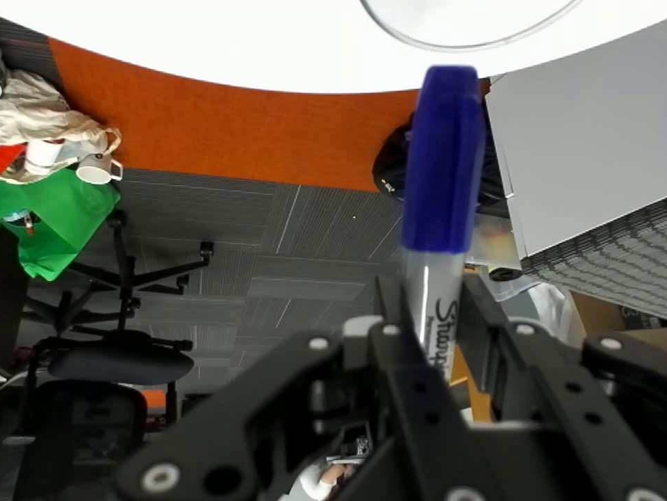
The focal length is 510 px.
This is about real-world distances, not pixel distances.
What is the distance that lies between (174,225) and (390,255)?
1073mm

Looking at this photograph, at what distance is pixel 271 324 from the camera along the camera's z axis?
363.1 centimetres

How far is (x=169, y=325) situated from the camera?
11.467ft

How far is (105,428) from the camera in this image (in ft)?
8.659

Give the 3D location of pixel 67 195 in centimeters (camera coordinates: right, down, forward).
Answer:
(-82.4, -17.1, 158.4)

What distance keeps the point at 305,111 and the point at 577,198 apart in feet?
2.609

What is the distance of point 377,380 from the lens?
108mm

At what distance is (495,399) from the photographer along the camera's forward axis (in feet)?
0.437

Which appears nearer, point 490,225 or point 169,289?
point 490,225

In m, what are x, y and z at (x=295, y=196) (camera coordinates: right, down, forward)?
(-0.147, -0.209, 1.979)

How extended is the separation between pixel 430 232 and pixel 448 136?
24 mm

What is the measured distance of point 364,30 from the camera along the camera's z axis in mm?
281

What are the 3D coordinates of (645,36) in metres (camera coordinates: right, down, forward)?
(0.630, -0.432, 1.033)

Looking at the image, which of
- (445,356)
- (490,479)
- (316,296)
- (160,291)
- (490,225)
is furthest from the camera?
(316,296)

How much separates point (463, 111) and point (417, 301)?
0.174 ft

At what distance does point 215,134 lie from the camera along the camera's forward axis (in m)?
1.574

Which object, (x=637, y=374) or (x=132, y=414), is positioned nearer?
(x=637, y=374)

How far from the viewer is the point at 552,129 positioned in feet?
3.804

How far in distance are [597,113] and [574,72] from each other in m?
0.139

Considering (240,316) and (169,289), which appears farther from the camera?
(240,316)

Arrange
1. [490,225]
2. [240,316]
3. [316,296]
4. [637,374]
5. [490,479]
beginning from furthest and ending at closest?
[240,316] > [316,296] > [490,225] > [637,374] > [490,479]

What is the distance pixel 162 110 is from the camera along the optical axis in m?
1.452

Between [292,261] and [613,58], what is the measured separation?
177.7cm
